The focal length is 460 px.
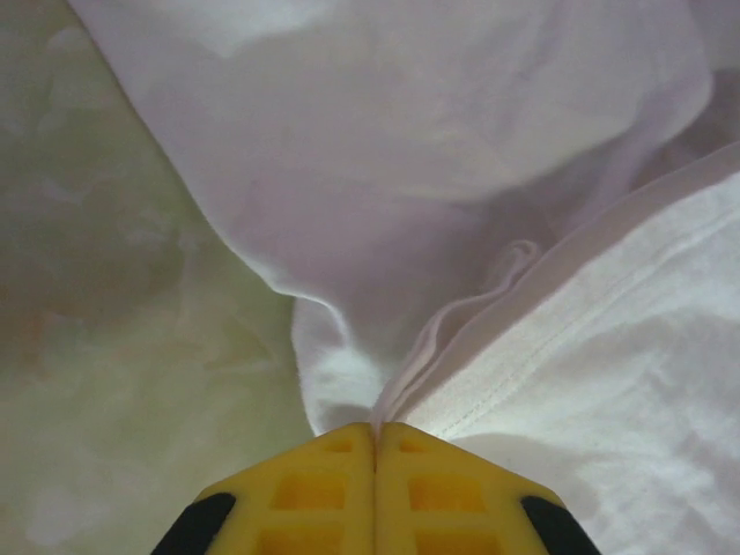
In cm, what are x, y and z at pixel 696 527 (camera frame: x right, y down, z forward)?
(13.3, 10.2, 18.4)

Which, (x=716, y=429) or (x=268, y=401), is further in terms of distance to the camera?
(x=716, y=429)

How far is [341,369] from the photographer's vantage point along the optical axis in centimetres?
13.9

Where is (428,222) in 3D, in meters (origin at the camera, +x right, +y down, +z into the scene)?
(0.020, -0.018, 0.153)

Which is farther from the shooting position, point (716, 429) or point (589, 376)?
point (716, 429)

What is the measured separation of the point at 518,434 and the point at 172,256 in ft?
0.383

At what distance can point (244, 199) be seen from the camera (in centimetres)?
14.3

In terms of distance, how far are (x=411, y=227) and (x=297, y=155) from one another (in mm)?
44

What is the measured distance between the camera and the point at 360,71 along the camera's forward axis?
15.6cm

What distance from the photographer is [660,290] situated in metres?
0.148

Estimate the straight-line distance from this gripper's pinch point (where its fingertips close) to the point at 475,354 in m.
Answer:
0.028

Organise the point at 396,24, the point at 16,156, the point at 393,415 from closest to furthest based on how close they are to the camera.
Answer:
the point at 393,415, the point at 16,156, the point at 396,24

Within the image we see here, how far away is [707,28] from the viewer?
212 mm

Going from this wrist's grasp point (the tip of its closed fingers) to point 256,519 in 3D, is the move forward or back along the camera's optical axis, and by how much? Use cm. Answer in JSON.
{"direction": "back", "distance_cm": 3.7}

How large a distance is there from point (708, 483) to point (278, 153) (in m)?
0.209

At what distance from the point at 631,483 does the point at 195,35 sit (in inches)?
8.43

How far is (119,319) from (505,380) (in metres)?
0.109

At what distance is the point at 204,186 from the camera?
0.454 feet

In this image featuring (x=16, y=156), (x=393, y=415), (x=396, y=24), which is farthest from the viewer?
(x=396, y=24)

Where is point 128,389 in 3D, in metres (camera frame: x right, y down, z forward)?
(-0.070, 0.033, 0.132)

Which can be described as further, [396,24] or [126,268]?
[396,24]

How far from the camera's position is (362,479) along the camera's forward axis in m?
0.068

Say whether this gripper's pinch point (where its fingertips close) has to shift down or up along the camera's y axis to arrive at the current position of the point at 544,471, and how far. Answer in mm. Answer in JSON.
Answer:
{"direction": "down", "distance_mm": 34}

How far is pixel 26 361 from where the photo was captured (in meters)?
0.122

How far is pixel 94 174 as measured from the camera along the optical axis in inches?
5.02

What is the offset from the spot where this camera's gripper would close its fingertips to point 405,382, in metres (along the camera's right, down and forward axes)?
(0.007, -0.007, 0.004)
